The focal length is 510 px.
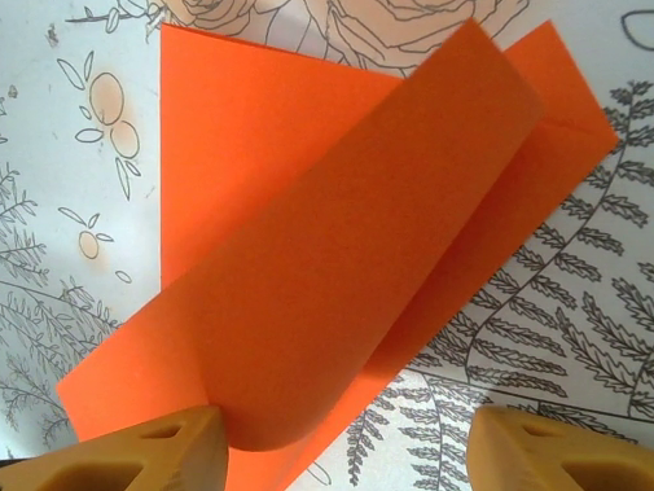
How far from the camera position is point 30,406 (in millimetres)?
194

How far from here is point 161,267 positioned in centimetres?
12.7

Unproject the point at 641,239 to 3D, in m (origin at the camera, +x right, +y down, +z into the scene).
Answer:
(0.043, -0.001, 0.068)

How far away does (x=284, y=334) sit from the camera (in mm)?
83

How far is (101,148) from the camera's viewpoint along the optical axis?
0.126 m

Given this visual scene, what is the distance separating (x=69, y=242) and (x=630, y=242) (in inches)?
5.45

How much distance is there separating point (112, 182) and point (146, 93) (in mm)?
27

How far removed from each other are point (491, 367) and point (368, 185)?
40 mm

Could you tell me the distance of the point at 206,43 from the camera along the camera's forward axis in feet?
0.317

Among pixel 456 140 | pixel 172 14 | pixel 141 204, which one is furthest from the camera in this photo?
pixel 141 204

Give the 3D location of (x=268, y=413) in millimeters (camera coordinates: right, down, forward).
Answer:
(-10, 29, 90)

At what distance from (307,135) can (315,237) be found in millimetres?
23

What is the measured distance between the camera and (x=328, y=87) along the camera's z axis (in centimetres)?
8.6

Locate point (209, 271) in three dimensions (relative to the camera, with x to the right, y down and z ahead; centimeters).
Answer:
(-1.9, 0.4, 8.3)

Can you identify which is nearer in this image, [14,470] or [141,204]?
[14,470]

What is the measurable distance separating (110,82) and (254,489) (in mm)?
97

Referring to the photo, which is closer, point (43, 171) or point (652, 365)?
point (652, 365)

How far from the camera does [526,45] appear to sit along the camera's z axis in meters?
0.069

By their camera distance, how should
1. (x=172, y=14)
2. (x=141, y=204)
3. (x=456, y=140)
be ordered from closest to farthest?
(x=456, y=140), (x=172, y=14), (x=141, y=204)

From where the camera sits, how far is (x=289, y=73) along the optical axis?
0.291 feet

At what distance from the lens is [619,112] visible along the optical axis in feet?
0.214

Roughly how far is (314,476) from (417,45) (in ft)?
0.314

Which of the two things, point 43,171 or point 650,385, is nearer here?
point 650,385
